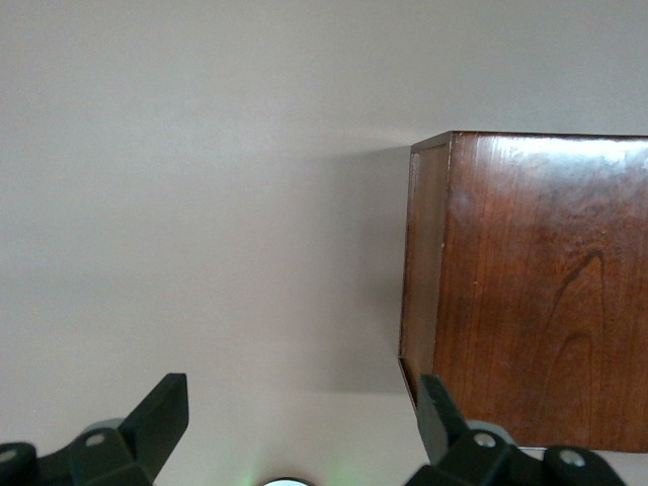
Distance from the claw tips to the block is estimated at 323 millimetres.
